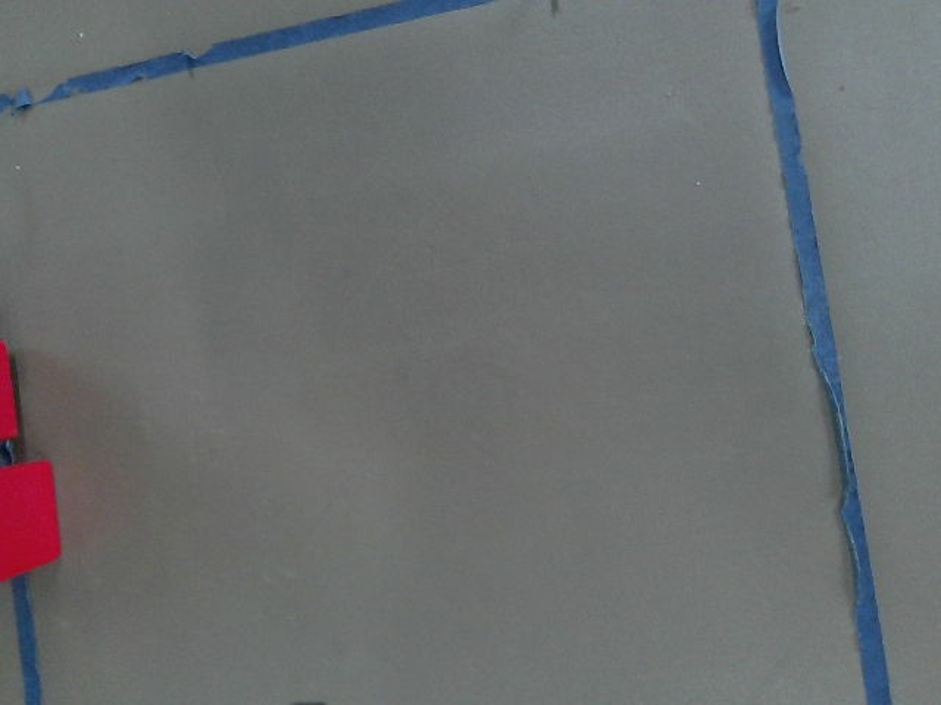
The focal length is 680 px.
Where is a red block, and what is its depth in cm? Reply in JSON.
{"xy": [27, 485], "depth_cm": 32.5}
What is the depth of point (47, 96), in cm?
34.8
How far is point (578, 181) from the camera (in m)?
0.31
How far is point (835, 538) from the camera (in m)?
0.29
